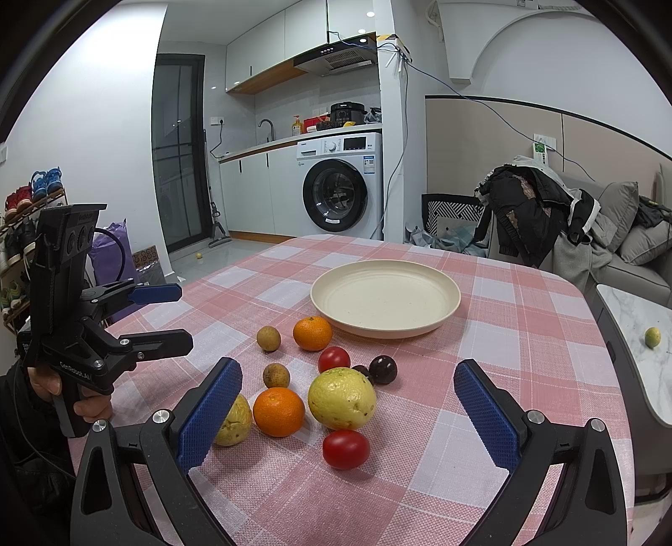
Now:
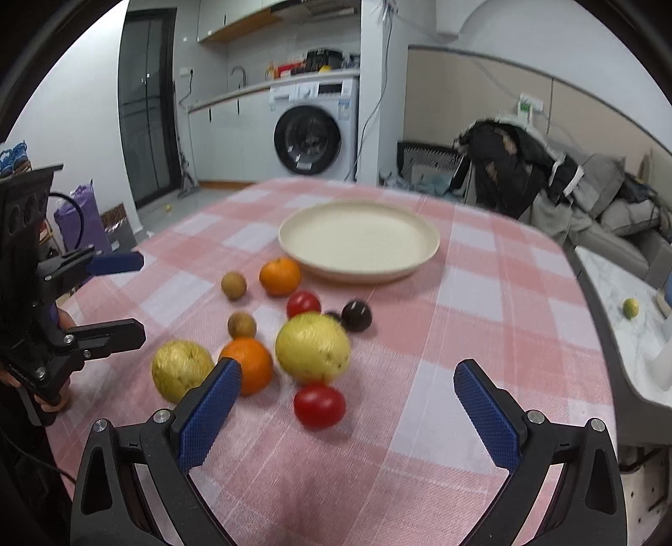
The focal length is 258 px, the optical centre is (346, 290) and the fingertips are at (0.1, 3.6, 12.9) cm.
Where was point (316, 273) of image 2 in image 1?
[346, 330]
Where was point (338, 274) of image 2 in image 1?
[367, 330]
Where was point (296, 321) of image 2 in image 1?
[328, 374]
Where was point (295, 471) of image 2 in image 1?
[319, 505]
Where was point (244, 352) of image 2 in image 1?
[278, 399]
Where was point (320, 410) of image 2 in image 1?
[346, 452]
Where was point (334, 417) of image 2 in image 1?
[358, 458]
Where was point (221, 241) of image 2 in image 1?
[255, 296]
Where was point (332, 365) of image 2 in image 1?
[359, 413]
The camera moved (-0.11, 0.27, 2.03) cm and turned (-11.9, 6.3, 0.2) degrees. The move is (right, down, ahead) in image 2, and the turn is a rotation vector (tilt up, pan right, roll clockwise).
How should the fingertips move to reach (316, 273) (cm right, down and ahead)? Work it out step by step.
Match in image 1: (346, 330)
Lens distortion: small
With the camera's turn undone = (346, 330) rotated by (11.9, -6.3, -0.2) degrees = (318, 276)
Disparity in y = 276 - 273 = 3 px, too small to triangulate
Estimated depth ~ 24.5 cm
Right of the camera = (x - centre x) * depth / focal length = (316 - 346) * 24.5 / 258 = -2.8 cm
Down from the camera = (y - centre y) * depth / focal length = (273 - 290) * 24.5 / 258 = -1.6 cm
Offset = (right, down, depth) - fingertips = (-2.8, -1.6, 24.5) - (0.1, 3.6, 12.9) = (-2.9, -5.2, 11.6) cm
Would the fingertips close on that exact spot? no
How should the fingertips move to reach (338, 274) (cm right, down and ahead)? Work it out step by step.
Match in image 1: (367, 330)
Lens distortion: small
With the camera's turn undone = (367, 330) rotated by (11.9, -6.3, -0.2) degrees = (338, 276)
Disparity in y = 276 - 274 = 2 px, too small to triangulate
Estimated depth ~ 23.3 cm
Right of the camera = (x - centre x) * depth / focal length = (338 - 346) * 23.3 / 258 = -0.7 cm
Down from the camera = (y - centre y) * depth / focal length = (274 - 290) * 23.3 / 258 = -1.4 cm
Offset = (right, down, depth) - fingertips = (-0.7, -1.4, 23.3) - (0.1, 3.6, 12.9) = (-0.8, -5.0, 10.4) cm
Would the fingertips close on that exact spot? no
